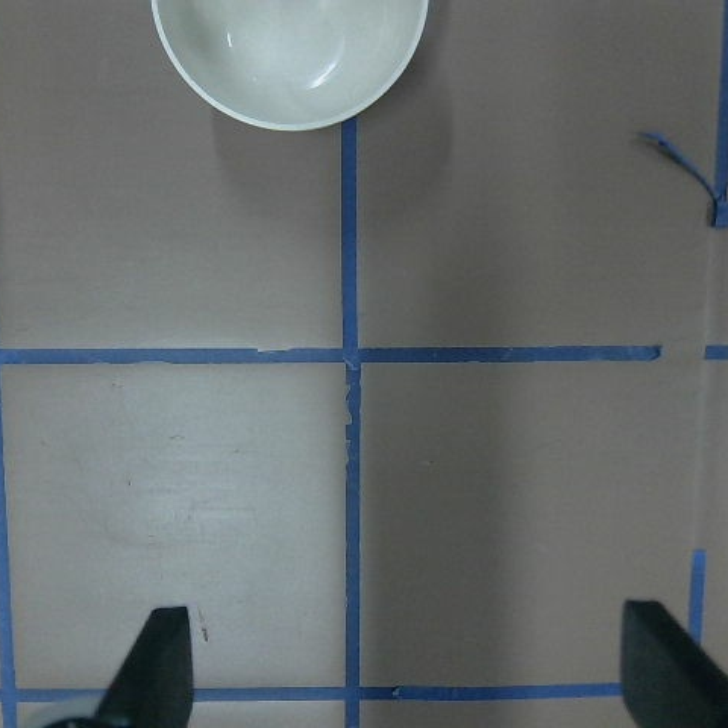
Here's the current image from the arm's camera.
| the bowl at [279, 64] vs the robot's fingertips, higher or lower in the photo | higher |
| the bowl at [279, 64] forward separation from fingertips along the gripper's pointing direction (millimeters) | 299 |
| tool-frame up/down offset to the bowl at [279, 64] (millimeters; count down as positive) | -212 |
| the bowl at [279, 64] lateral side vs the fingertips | left |
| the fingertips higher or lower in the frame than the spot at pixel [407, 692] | higher |
